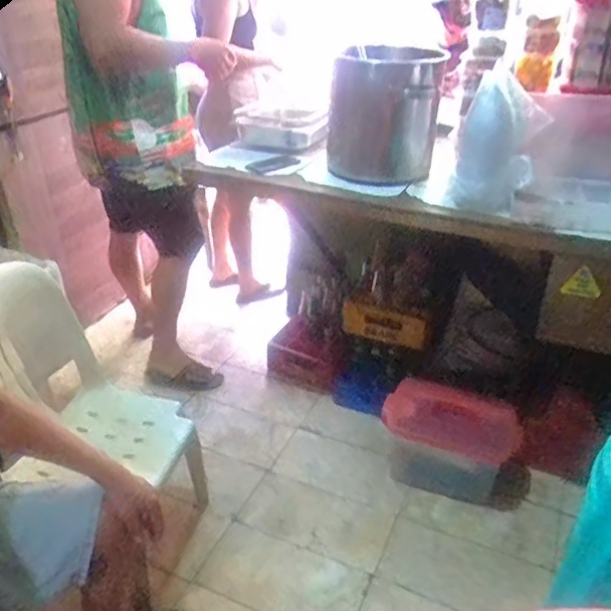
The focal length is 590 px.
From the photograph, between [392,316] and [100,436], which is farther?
[392,316]

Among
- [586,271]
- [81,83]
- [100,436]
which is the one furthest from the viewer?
[81,83]

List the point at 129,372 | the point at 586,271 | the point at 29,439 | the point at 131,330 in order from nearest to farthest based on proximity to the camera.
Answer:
the point at 29,439 < the point at 586,271 < the point at 129,372 < the point at 131,330

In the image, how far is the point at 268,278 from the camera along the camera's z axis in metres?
2.676

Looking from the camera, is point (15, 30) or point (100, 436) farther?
point (15, 30)

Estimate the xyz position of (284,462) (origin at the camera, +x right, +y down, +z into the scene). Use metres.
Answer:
(-0.061, 0.467, 1.749)

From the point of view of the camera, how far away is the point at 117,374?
6.852 ft

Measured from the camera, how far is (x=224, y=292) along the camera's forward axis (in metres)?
2.304

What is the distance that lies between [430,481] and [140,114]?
4.291ft

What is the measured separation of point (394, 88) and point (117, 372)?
136.6 cm

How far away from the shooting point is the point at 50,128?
1.937 meters

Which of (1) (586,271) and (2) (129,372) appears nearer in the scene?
(1) (586,271)

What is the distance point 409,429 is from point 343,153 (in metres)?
0.761

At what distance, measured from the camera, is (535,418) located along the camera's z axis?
1626mm

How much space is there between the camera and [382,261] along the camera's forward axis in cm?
172.2

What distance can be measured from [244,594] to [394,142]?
114.5 cm

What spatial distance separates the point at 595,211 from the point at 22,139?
1.713 metres

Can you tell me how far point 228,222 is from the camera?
7.734 ft

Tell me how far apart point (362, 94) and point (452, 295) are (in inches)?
23.76

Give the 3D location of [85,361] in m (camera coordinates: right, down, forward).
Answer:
(-0.548, 0.139, 1.469)

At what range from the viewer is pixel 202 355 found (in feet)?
7.476

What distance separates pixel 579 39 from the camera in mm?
1518

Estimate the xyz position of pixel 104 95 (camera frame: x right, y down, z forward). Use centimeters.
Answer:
(-53.8, -55.9, 157.2)
